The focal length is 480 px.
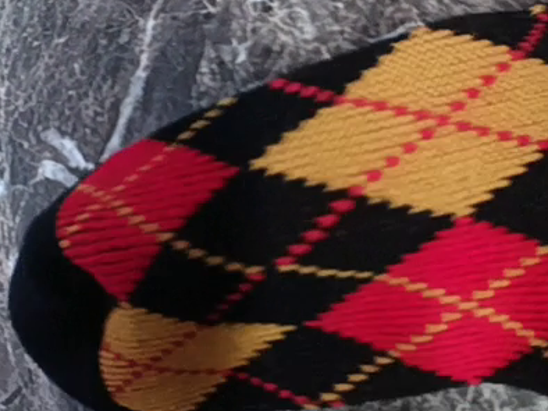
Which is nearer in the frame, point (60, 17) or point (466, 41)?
point (466, 41)

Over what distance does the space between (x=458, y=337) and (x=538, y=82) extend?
0.051m

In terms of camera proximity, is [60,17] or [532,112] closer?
[532,112]

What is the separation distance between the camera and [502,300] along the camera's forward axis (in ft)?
0.266

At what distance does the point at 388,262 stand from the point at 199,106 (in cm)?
5.4

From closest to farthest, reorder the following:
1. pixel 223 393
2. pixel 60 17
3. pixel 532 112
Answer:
pixel 532 112, pixel 223 393, pixel 60 17

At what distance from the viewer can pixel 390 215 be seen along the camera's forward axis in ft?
0.284

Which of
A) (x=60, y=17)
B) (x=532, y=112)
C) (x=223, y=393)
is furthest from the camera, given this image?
(x=60, y=17)

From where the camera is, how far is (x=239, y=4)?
10.2cm

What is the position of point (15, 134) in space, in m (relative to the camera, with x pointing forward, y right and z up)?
(0.128, -0.077, 0.021)

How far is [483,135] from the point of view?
0.263ft

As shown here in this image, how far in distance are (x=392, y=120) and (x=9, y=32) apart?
0.121 m

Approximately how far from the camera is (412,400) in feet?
0.308

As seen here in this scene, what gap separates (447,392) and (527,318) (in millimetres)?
24

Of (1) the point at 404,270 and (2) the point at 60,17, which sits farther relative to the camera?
(2) the point at 60,17

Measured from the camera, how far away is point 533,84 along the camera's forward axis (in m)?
0.077

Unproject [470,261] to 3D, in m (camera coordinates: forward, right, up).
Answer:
(0.082, 0.036, -0.010)

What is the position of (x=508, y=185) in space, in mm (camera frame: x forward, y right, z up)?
(79, 42, 3)

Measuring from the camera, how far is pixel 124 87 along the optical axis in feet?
0.373

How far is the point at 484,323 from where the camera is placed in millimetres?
83

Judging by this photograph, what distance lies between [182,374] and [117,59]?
7.8 centimetres

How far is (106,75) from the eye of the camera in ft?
0.379
